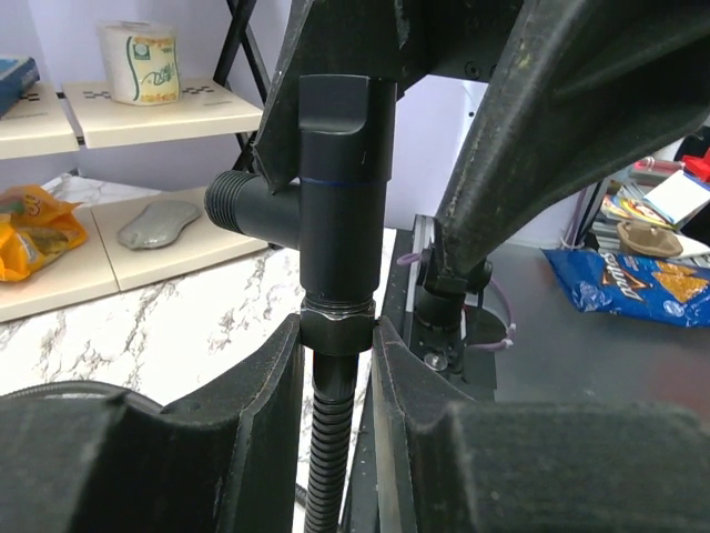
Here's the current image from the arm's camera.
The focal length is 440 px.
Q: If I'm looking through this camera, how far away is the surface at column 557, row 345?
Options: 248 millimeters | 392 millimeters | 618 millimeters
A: 618 millimeters
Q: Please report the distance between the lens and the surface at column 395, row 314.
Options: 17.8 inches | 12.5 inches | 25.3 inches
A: 25.3 inches
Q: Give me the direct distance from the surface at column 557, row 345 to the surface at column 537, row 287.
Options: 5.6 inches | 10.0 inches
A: 5.6 inches
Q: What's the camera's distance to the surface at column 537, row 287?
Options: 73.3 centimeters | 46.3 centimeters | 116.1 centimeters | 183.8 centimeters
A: 73.3 centimeters
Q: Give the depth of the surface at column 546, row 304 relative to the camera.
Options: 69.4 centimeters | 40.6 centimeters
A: 69.4 centimeters
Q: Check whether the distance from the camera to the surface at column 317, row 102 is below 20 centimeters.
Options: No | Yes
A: Yes
